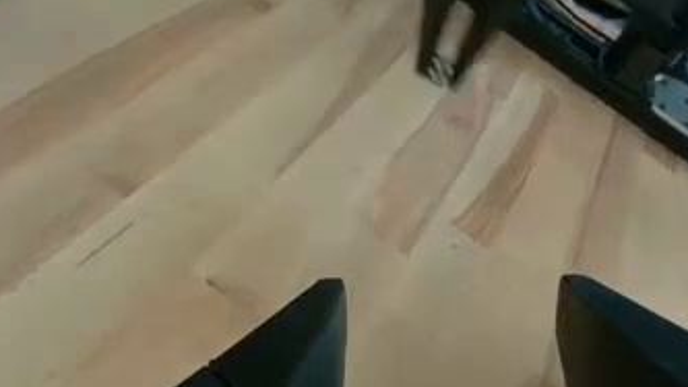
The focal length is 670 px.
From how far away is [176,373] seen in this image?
0.290 metres

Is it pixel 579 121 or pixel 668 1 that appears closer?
pixel 668 1

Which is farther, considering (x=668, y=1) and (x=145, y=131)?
(x=668, y=1)

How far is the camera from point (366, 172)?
1.387ft

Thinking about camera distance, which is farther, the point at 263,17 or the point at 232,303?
the point at 263,17

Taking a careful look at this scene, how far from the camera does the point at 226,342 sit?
1.014 ft

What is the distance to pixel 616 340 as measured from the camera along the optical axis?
8.1 centimetres

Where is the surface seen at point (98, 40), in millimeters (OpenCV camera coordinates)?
(-140, -87, 402)

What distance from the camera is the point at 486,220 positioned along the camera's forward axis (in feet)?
1.444

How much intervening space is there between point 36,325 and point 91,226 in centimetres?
5.6

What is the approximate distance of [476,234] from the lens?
1.397 feet

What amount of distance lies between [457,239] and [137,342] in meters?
0.204

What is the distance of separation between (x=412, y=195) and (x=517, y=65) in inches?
9.44

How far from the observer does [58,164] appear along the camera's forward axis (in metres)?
0.335

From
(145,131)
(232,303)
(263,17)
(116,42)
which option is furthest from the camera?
(263,17)

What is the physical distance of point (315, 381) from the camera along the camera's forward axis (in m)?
0.083

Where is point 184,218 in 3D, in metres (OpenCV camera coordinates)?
(-0.078, 0.012, 0.345)

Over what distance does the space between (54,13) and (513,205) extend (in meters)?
0.308

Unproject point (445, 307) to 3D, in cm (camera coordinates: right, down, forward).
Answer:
(5.7, 6.4, 37.6)

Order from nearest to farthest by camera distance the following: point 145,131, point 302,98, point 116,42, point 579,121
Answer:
1. point 145,131
2. point 116,42
3. point 302,98
4. point 579,121

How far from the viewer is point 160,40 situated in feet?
1.392

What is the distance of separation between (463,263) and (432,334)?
0.060 metres

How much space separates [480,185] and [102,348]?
0.271 m
